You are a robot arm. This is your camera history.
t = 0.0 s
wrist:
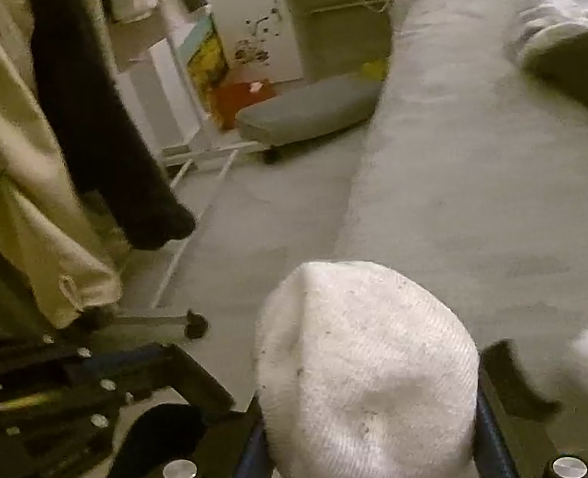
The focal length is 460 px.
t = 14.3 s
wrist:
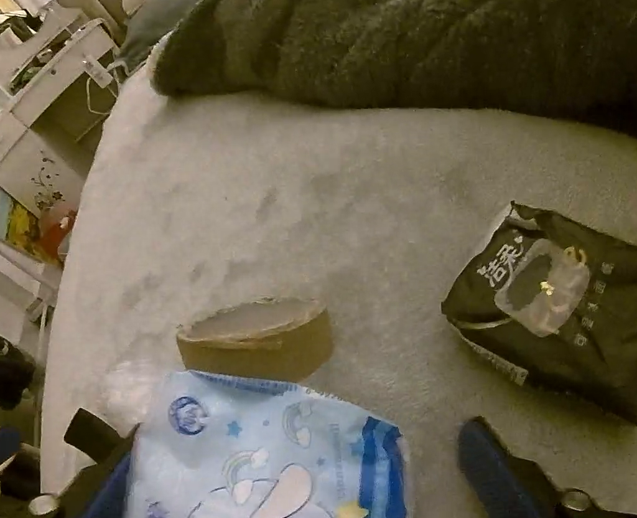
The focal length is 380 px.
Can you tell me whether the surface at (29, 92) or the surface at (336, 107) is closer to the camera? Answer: the surface at (336, 107)
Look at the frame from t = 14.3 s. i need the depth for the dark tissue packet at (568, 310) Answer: approx. 0.092 meters
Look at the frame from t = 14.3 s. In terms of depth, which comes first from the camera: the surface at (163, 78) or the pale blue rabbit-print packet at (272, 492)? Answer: the pale blue rabbit-print packet at (272, 492)
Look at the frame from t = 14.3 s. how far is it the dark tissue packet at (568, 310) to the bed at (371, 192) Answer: approx. 0.105 meters
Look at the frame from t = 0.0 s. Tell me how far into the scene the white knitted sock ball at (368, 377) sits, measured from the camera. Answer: approx. 0.097 meters
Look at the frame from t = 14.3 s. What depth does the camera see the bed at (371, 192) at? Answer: approx. 0.174 meters
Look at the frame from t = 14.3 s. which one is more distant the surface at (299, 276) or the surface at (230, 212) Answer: the surface at (230, 212)
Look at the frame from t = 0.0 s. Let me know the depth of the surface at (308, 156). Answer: approx. 1.358 meters
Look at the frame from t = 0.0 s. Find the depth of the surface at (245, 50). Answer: approx. 1.640 meters
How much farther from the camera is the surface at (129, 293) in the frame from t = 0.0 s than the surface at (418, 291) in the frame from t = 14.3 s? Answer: 0.934 meters
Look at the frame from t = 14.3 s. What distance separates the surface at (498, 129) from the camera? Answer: approx. 0.160 meters
